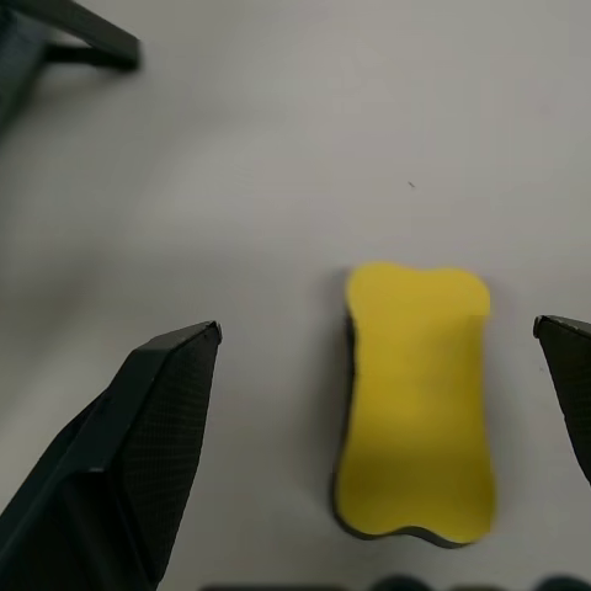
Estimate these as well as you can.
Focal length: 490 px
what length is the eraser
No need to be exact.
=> roughly 3 in
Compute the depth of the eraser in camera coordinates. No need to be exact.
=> roughly 5 in
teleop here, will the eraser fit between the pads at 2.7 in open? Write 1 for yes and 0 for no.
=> 1
